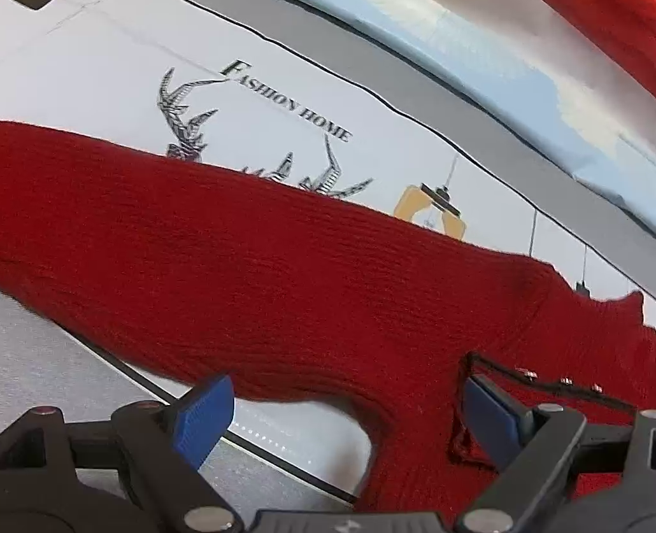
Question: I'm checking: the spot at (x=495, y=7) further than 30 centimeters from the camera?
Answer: yes

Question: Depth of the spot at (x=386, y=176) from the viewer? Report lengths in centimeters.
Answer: 37.8 centimeters

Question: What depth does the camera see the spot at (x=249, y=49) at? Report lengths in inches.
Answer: 16.0 inches

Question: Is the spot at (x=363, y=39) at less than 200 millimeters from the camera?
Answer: no

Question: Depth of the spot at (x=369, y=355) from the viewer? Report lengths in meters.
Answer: 0.273 meters

